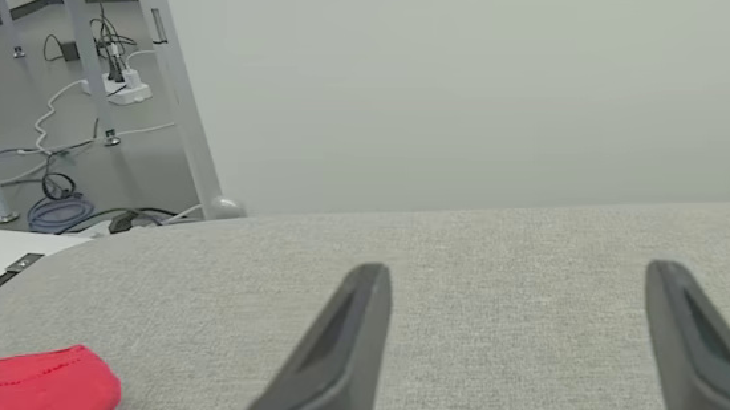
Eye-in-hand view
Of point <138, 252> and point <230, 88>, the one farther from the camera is point <230, 88>.
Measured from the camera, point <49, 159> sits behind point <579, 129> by 96.4cm.
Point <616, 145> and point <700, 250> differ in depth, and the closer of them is point <700, 250>.
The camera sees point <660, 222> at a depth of 41.2cm.
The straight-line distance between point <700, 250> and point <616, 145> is 30.2cm.
